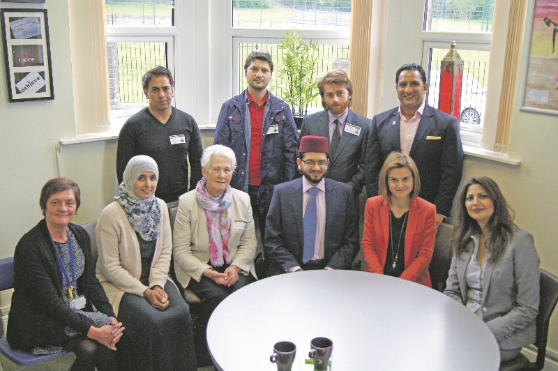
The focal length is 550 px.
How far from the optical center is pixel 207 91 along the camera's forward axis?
185 inches

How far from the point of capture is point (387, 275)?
2922mm

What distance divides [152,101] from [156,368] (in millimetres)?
1802

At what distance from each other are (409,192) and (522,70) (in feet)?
3.37

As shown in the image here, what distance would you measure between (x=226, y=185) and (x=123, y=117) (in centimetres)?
151

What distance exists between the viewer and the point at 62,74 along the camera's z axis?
381 cm

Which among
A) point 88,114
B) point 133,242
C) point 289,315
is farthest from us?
point 88,114

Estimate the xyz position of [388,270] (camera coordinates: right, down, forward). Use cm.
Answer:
(66, 51, 331)

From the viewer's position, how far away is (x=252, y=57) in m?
4.09

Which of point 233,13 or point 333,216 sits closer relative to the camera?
point 333,216

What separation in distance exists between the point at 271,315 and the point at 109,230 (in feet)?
4.03

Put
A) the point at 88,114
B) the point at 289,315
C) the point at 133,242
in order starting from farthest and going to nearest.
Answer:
the point at 88,114, the point at 133,242, the point at 289,315

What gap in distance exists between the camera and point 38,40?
365 cm

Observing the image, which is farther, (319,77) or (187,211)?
(319,77)

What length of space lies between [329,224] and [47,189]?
1.64 m

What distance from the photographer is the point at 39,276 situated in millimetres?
2711

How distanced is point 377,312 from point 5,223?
2.59 m

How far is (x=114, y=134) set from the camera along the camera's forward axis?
417 centimetres

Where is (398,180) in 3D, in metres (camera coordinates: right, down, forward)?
(0.70, -0.03, 3.24)

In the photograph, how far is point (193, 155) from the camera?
4.13 metres

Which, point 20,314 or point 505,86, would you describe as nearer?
point 20,314

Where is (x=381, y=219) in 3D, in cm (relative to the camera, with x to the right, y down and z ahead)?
(61, 20, 332)

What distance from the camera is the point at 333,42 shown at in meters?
4.73
